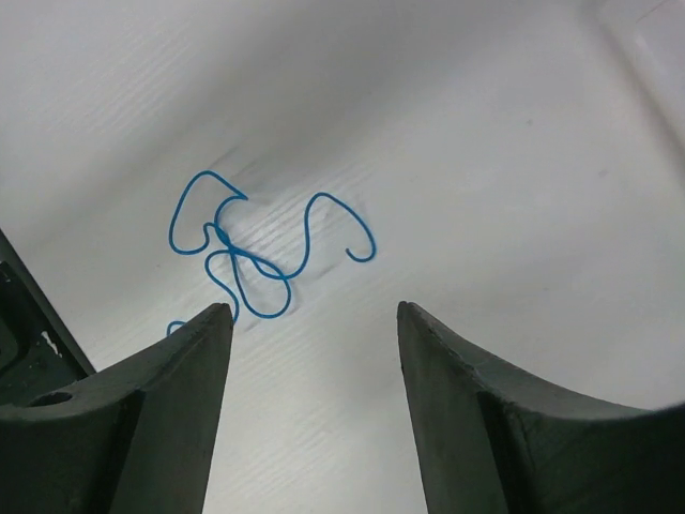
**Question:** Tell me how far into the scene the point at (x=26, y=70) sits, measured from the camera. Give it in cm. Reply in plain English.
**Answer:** About 25.1 cm.

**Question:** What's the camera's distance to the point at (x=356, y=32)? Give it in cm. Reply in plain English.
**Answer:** Estimated at 23.9 cm.

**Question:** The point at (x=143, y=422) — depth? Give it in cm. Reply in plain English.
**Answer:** Looks like 7.4 cm.

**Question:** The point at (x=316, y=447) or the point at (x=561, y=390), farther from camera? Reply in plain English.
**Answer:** I think the point at (x=316, y=447).

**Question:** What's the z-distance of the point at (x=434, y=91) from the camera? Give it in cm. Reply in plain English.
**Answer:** Around 23.7 cm.

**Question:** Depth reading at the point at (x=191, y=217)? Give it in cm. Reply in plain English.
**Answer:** Roughly 24.7 cm.

